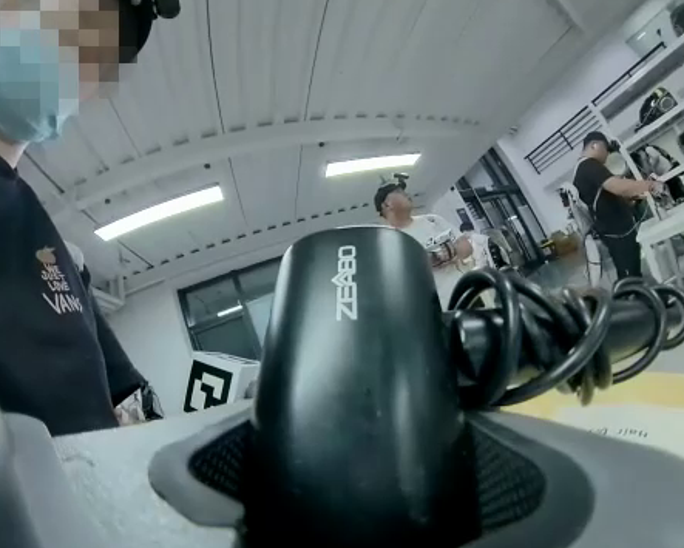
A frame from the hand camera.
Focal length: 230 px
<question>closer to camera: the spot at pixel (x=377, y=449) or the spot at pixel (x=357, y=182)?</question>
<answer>the spot at pixel (x=377, y=449)</answer>
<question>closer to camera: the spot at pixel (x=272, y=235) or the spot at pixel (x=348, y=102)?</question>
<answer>the spot at pixel (x=348, y=102)</answer>
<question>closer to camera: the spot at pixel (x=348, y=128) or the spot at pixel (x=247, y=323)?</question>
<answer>the spot at pixel (x=348, y=128)</answer>
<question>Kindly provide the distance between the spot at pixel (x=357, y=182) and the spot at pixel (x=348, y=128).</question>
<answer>around 1.26 m</answer>
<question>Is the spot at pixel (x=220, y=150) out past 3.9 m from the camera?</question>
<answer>no</answer>
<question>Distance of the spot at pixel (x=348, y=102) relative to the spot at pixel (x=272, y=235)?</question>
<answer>around 2.31 m</answer>
